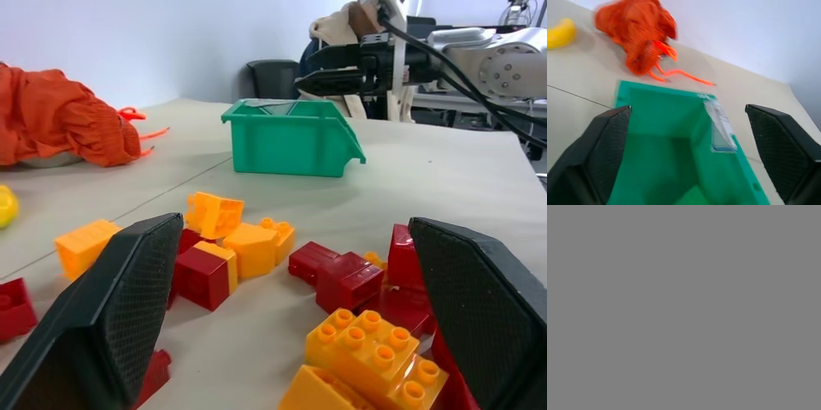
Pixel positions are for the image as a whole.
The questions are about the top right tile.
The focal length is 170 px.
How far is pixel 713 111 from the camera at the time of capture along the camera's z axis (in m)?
0.20

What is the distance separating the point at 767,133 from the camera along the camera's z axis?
0.261ft

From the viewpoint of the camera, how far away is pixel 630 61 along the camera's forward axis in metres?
0.35

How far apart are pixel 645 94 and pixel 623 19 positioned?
266mm

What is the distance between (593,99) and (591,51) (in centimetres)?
17.6

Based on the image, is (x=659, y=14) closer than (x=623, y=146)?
No

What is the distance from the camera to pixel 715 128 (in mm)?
190

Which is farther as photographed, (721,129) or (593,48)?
(593,48)

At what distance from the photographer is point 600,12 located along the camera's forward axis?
1.259 feet

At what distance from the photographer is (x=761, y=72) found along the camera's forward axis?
631mm

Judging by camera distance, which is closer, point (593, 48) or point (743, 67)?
point (593, 48)

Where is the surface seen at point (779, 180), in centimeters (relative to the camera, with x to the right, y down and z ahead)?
(4.1, 3.3, 7.1)

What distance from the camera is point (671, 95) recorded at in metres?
0.21

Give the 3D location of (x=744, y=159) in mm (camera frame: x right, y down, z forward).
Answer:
(63, 59, 172)

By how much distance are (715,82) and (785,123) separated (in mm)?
395

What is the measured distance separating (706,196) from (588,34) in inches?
18.53

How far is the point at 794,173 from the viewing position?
62mm
